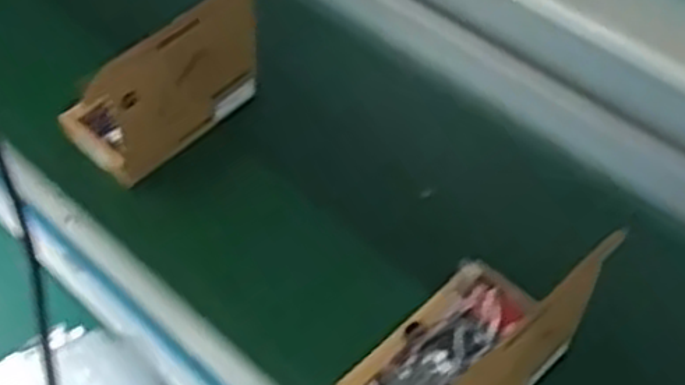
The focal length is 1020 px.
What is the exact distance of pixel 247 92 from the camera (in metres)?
0.782

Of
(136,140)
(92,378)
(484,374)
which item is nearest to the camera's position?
(484,374)

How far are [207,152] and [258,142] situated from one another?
1.64 inches

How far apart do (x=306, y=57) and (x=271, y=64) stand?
31mm

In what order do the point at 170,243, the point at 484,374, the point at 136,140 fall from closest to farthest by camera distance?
the point at 484,374
the point at 136,140
the point at 170,243

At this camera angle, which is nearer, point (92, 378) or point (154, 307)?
point (92, 378)

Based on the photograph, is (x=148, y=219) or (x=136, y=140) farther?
(x=148, y=219)

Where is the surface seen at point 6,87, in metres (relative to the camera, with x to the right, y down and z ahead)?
(-0.371, -0.117, 1.112)

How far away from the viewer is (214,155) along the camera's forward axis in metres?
0.784

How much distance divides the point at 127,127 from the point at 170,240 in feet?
0.405

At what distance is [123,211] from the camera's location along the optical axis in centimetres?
80.0

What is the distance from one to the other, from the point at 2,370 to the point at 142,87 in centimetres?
20.6

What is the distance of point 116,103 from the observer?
0.671 m

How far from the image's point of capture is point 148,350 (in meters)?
0.648

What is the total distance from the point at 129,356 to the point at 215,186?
0.185 metres

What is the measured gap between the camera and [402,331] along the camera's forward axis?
0.626 meters

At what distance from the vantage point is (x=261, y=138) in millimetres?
778

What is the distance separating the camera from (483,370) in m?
0.522

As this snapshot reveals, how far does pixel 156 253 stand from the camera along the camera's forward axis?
2.578ft

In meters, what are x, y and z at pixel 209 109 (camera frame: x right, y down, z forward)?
(-0.099, -0.062, 0.757)

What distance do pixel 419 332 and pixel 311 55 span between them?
0.767 feet

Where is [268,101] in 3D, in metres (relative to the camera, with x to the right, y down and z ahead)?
(-0.057, -0.070, 0.784)
